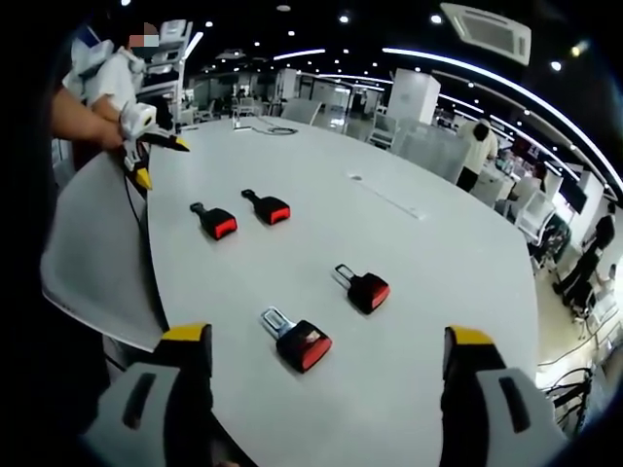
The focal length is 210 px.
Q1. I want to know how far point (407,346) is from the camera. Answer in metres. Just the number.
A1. 0.231

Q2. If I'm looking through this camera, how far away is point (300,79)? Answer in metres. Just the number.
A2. 5.458

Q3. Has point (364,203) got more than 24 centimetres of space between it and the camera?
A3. Yes

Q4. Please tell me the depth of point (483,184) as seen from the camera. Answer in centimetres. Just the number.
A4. 226.8

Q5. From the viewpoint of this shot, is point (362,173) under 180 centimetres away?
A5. Yes

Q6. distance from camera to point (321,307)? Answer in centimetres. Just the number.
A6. 26.6

